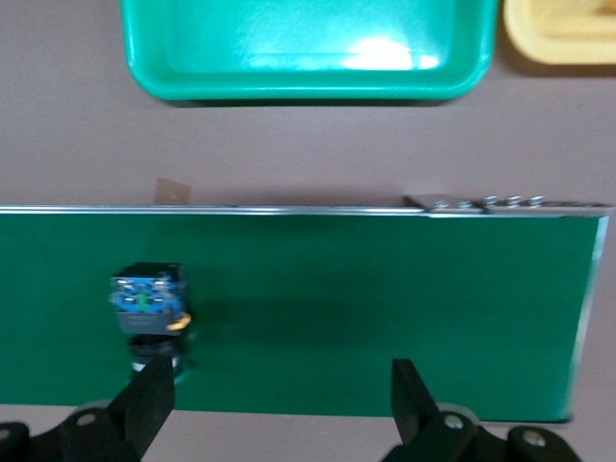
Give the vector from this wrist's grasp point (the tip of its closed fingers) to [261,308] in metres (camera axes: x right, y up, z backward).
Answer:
(-0.022, 0.009, -0.085)

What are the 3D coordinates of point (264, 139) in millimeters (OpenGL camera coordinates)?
(-36, 73, -292)

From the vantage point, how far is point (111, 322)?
0.843 ft

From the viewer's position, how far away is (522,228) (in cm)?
23.1

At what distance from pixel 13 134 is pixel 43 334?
0.167 metres

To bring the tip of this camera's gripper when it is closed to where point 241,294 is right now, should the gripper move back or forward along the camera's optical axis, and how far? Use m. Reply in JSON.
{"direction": "forward", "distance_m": 0.084}

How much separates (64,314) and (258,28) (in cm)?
24.7

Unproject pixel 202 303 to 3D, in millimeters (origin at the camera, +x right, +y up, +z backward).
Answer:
(-72, -48, -250)

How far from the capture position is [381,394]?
26.0cm

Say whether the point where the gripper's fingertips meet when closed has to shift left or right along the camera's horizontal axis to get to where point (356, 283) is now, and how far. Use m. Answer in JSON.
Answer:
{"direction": "right", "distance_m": 0.041}

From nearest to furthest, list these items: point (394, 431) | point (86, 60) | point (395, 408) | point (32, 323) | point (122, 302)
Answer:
point (395, 408) → point (122, 302) → point (32, 323) → point (86, 60) → point (394, 431)

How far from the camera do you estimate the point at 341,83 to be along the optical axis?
261 mm

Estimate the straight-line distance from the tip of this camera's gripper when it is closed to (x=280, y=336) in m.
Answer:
0.090

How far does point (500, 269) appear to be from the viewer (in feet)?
0.780

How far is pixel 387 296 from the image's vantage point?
24.4 cm

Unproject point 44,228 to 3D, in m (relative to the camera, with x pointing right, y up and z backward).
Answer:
(-0.175, 0.003, -0.243)

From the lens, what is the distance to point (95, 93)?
0.953ft

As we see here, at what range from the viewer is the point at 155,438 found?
0.367 meters

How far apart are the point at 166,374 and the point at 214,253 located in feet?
0.353

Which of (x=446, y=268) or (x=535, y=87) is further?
(x=535, y=87)

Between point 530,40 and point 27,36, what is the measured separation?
0.364 meters

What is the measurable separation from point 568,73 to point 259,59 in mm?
227

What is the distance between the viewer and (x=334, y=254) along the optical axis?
239 mm

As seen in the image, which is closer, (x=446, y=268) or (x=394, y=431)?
(x=446, y=268)

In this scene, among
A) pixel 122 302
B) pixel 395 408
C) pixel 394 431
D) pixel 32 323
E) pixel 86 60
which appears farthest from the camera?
pixel 394 431

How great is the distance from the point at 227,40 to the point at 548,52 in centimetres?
22.2
